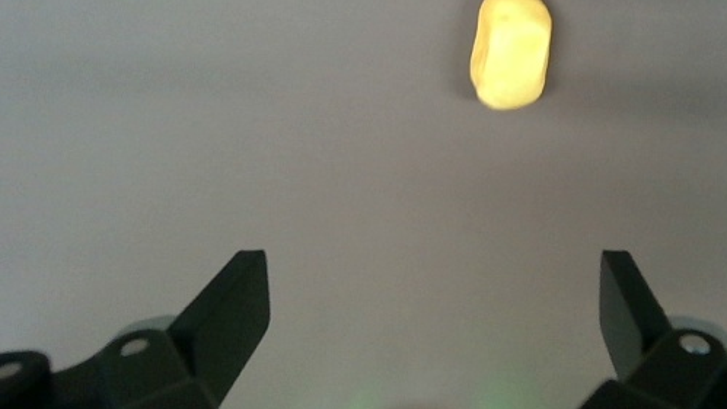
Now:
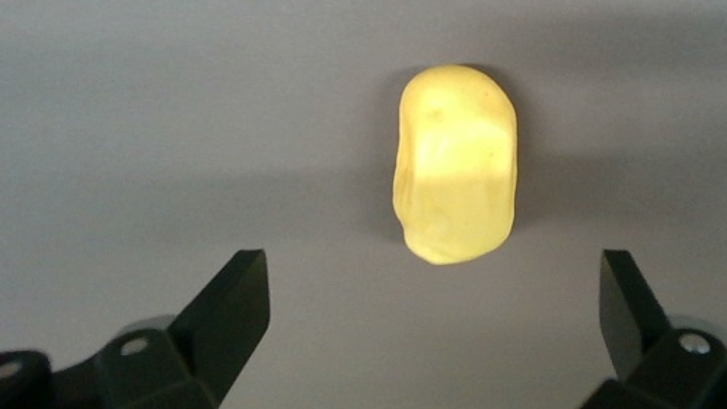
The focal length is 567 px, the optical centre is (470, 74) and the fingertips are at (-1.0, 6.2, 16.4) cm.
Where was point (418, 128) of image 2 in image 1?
[492, 26]
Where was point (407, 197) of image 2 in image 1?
[482, 66]
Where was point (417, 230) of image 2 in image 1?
[486, 86]
